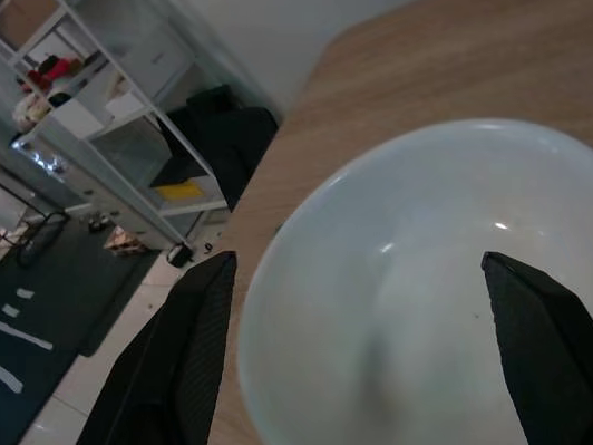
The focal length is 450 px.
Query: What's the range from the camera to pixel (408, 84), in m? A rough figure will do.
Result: About 0.30 m.
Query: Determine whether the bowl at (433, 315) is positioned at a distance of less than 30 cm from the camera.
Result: Yes
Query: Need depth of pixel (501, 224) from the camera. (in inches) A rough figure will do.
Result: 7 in.
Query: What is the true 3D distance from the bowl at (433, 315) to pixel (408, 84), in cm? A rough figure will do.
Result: My estimate is 19 cm.
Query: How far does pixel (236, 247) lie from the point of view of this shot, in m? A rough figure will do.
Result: Roughly 0.30 m from the viewpoint.
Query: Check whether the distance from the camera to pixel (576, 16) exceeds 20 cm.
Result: Yes
